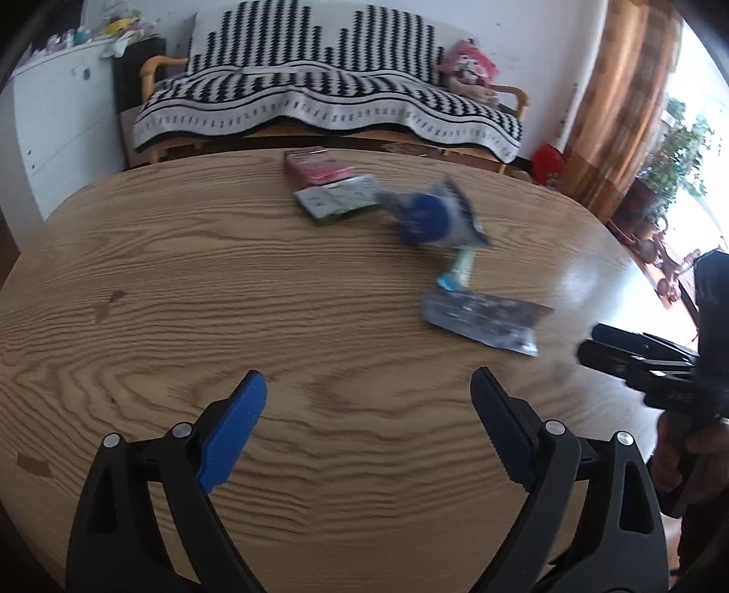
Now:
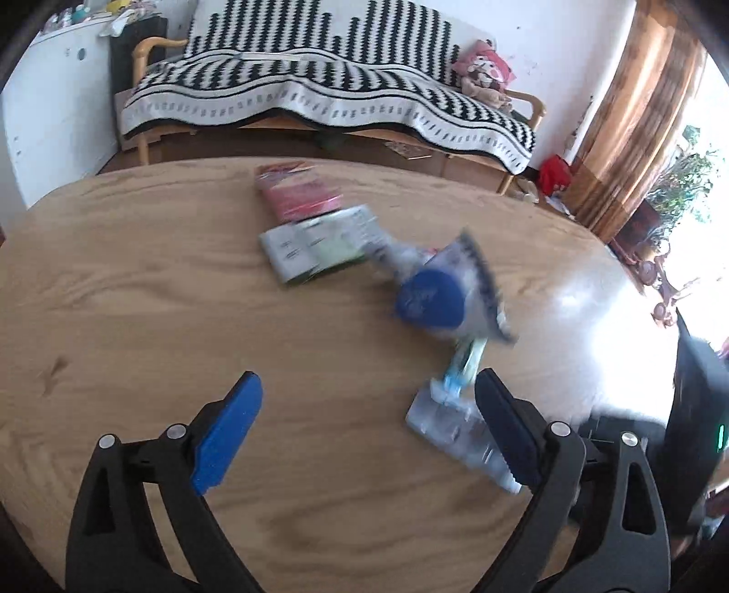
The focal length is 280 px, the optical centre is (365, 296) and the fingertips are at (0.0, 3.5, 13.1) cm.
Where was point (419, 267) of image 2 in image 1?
[415, 200]
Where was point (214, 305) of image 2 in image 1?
[260, 240]
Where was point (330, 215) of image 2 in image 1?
[345, 180]
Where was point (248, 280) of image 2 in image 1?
[286, 223]
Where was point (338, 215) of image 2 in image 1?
[351, 181]
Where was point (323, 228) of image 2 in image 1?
[341, 189]
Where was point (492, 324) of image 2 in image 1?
[474, 233]
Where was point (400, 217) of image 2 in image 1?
[400, 182]
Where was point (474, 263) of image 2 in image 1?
[456, 196]
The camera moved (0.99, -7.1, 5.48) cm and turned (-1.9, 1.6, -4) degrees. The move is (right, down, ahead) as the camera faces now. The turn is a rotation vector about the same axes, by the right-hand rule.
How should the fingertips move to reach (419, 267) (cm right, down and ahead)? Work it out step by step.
In image 1: (415, 200)
Lens distortion: too large to triangulate
Estimated depth: about 17.4 cm
Right of the camera = (x - centre x) * depth / focal length = (419 - 365) * 17.4 / 280 = 3.4 cm
Down from the camera = (y - centre y) * depth / focal length = (267 - 296) * 17.4 / 280 = -1.8 cm
From the fingertips = (right, down, depth) - fingertips = (3.4, -1.8, 17.4) - (0.0, 3.5, 13.1) = (3.4, -5.3, 4.3) cm
Would the fingertips close on that exact spot? no
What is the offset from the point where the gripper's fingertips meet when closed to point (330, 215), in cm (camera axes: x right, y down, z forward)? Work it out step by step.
In image 1: (345, 180)
Lens distortion: too large to triangulate
Estimated depth: about 23.9 cm
Right of the camera: about -3.1 cm
Down from the camera: about -7.1 cm
From the fingertips = (right, down, depth) - fingertips = (-3.1, -7.1, 23.9) - (0.0, 3.5, 13.1) = (-3.1, -10.6, 10.8) cm
Would the fingertips close on that exact spot? no
